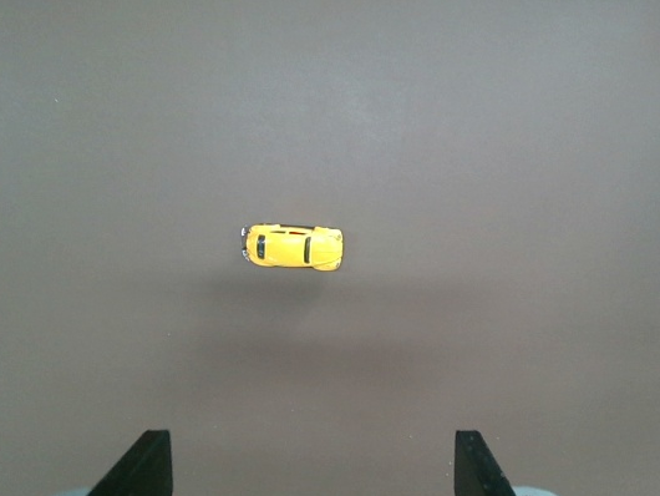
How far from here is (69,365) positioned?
1.908ft

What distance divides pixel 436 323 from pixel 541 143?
235mm

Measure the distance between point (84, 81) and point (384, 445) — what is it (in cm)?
54.4

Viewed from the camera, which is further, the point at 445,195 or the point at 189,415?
the point at 189,415

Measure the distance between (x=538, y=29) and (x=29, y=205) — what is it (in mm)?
600

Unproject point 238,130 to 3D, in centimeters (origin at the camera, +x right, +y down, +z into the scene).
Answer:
(-10.1, -13.0, 54.0)

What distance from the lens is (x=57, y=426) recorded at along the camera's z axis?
1.944 ft

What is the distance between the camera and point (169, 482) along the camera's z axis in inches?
6.00

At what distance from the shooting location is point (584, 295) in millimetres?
555

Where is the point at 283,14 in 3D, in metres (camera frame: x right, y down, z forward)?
(-0.050, -0.250, 0.522)

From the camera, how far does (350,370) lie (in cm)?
57.4

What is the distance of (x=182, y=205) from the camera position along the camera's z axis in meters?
0.553

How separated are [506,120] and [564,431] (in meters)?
0.383

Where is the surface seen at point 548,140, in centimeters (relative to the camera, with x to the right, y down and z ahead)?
(24.4, -12.0, 53.2)

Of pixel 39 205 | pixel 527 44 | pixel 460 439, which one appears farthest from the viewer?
pixel 39 205

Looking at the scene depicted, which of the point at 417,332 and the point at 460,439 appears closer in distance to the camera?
the point at 460,439

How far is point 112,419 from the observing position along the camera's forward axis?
1.934 ft

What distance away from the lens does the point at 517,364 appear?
0.568 m

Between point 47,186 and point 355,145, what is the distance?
350 millimetres

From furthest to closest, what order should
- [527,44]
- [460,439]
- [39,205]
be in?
[39,205]
[527,44]
[460,439]

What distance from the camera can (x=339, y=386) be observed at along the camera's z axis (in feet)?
1.894

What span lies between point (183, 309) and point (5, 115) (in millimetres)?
289
